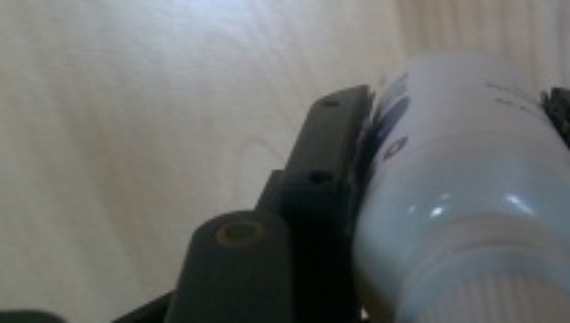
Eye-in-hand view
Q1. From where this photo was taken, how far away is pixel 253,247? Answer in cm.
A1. 7.2 centimeters.

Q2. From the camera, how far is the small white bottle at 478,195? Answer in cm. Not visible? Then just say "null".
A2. 6.9 centimeters.

